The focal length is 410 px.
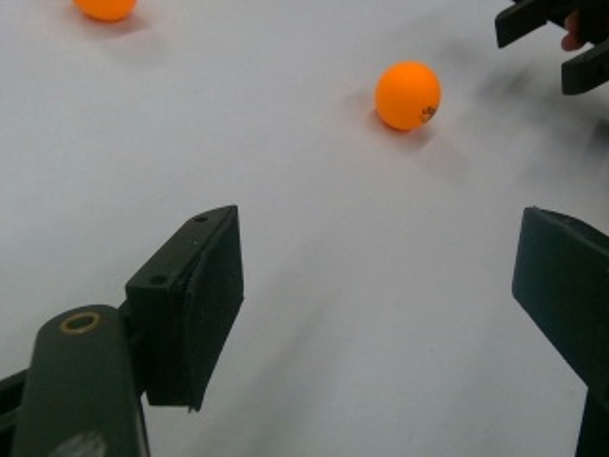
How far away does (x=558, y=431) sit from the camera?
0.535ft

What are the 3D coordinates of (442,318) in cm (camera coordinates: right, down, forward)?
(6.3, 4.1, 18.4)

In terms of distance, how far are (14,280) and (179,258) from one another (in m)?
0.114

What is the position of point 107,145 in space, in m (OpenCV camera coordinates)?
(-0.093, -0.039, 0.203)

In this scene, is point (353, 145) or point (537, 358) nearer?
point (537, 358)

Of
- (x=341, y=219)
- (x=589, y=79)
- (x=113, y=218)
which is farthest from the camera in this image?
(x=589, y=79)

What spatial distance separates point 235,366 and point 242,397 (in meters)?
0.011

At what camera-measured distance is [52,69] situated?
0.742 ft

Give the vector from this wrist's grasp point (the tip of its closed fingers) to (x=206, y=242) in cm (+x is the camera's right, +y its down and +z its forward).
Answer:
(-3.8, 0.1, -2.5)

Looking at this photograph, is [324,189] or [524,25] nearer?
[324,189]

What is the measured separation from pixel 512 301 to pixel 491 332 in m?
0.024

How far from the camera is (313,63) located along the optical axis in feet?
0.938

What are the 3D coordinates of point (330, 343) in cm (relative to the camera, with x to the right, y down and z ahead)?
(1.1, 4.7, 16.7)

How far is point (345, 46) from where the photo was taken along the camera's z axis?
1.016 ft

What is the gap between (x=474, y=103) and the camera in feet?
0.996

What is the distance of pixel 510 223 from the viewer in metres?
0.232

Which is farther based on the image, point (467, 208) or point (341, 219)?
point (467, 208)

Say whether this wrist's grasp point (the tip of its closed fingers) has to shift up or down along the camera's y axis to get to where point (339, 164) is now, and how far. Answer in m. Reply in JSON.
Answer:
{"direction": "up", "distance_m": 0.038}

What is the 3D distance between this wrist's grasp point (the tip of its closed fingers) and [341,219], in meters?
0.097

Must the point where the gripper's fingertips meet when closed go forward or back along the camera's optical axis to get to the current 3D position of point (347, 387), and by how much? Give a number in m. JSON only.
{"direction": "forward", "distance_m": 0.047}

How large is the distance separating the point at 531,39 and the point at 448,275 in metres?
0.326

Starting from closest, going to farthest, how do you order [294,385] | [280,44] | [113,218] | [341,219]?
[294,385] → [113,218] → [341,219] → [280,44]

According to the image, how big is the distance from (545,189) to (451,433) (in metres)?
0.180

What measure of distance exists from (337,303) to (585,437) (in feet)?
0.390

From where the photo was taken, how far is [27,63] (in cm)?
22.5

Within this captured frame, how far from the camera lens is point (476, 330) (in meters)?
0.184

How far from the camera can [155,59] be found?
0.250m
